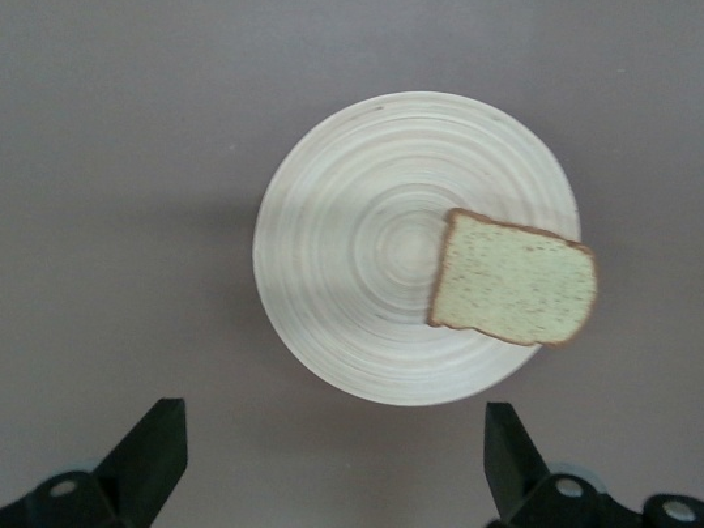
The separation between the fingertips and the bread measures 336 mm.
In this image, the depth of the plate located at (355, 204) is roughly 474 mm.
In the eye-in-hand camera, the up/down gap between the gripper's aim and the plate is 49 mm up.
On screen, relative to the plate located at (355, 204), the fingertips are lower.
